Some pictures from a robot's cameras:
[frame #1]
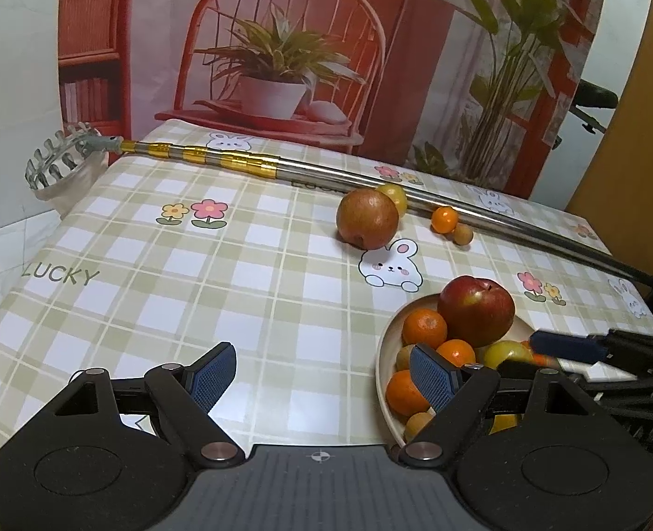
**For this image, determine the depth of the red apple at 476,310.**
259 millimeters

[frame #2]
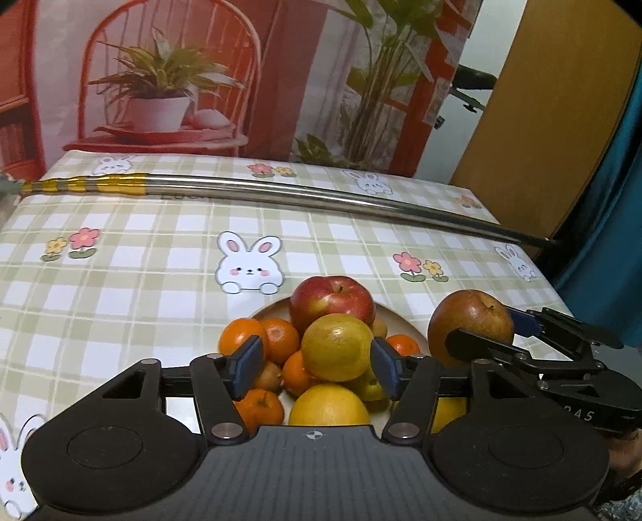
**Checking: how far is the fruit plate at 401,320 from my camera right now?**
270 millimeters

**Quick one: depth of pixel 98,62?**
376 millimeters

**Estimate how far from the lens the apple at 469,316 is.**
175 millimeters

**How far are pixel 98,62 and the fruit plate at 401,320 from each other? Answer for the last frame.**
718 millimeters

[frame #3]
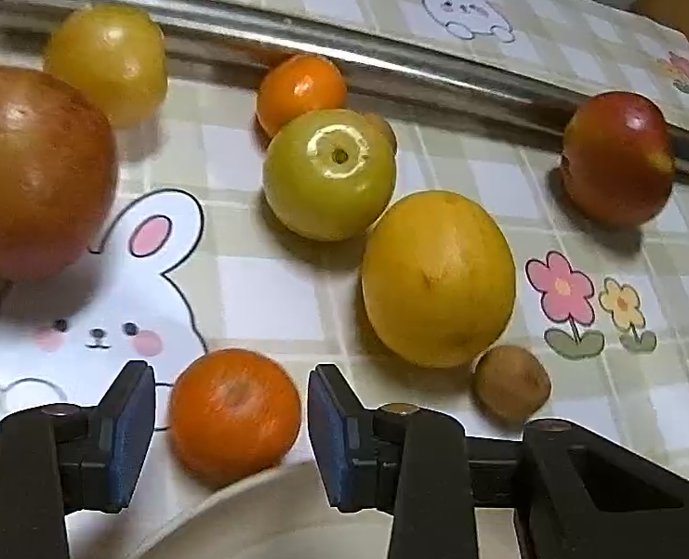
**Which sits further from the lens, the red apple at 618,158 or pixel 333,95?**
The red apple at 618,158

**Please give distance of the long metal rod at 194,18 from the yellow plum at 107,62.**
61 millimeters

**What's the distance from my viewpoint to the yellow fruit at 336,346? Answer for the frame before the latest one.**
175 millimeters

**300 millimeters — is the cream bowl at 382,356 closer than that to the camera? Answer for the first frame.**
Yes

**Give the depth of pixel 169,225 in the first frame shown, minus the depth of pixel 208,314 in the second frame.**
88 millimeters

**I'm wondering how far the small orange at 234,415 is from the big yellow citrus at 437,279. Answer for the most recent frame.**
76 millimeters

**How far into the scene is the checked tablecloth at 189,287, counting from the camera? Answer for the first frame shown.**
285 millimeters

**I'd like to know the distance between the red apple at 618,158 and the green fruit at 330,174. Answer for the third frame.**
155 millimeters

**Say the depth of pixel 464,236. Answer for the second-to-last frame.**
469 millimeters

